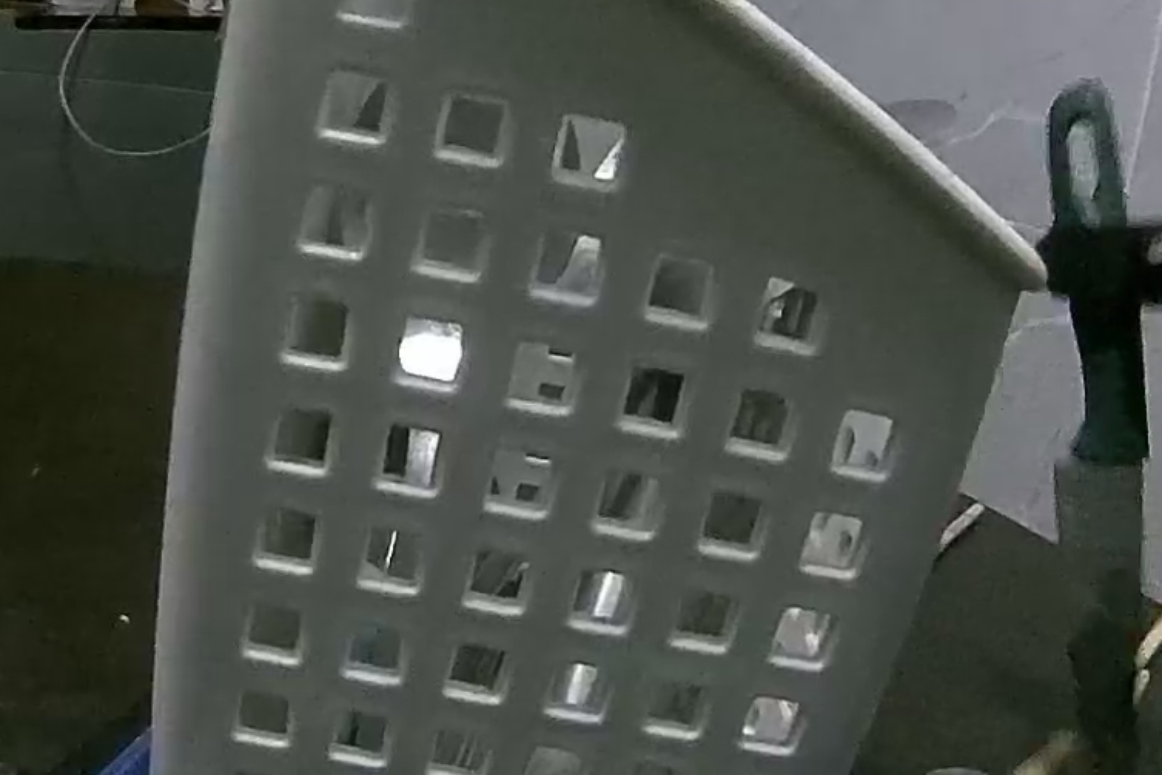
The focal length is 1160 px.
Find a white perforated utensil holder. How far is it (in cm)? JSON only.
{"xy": [594, 341], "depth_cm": 9.6}
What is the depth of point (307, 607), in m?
0.105
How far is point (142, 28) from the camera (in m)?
1.195
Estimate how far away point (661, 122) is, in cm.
9.1
